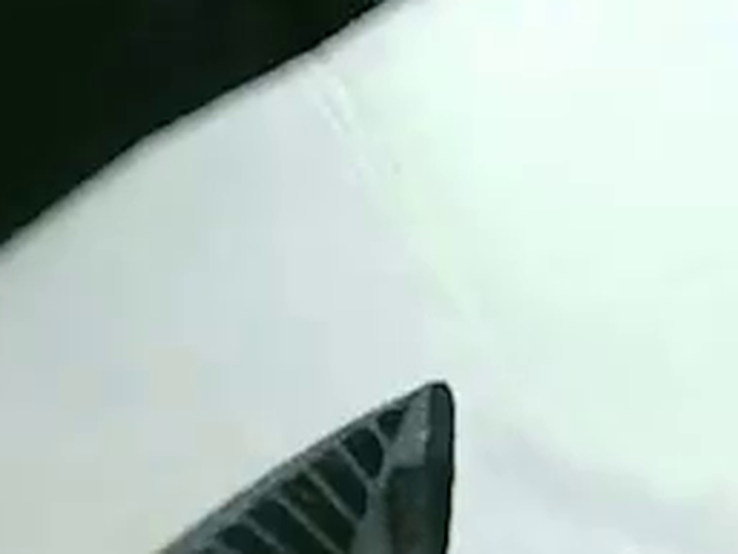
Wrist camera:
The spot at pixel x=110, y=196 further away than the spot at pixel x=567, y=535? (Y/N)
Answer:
Y
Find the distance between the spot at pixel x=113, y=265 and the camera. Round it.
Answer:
45 cm
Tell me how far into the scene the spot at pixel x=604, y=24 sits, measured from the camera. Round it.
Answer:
41 cm
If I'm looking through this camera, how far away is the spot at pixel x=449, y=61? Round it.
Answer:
43 cm
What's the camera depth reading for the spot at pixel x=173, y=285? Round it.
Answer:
43 cm
